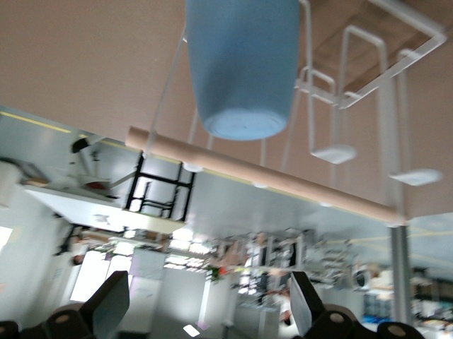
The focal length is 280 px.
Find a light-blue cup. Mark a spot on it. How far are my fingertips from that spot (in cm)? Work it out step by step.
Where the fingertips would meet: pixel (211, 276), depth ≈ 16.4 cm
Light-blue cup: pixel (243, 42), depth ≈ 16.0 cm
Ahead = object depth - fingertip depth = 16.0 - 16.4 = -0.4 cm
Right of the fingertips ≈ 1.9 cm
Down from the fingertips ≈ -13.9 cm
Distance = √(ahead² + right² + down²) = √((-0.4)² + 1.9² + (-13.9)²) = 14.0 cm
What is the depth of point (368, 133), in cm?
42.5
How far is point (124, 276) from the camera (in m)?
0.14
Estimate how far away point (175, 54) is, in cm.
33.6
